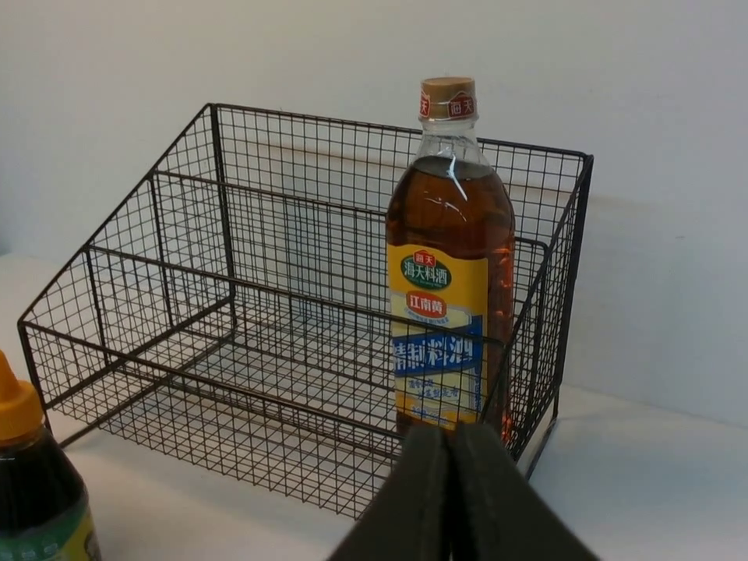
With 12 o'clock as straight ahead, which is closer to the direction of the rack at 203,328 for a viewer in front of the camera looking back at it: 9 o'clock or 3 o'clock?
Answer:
3 o'clock
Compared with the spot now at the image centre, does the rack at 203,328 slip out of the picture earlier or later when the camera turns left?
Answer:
later
